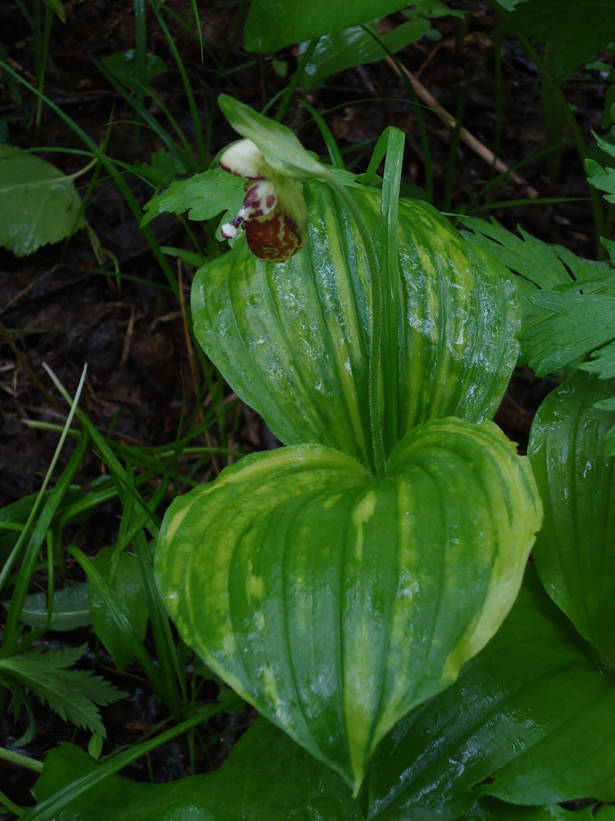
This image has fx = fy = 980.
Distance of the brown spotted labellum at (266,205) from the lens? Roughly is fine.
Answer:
about 8 inches
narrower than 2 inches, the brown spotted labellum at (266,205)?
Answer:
yes
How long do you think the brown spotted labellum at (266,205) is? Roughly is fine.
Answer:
about 1 inch
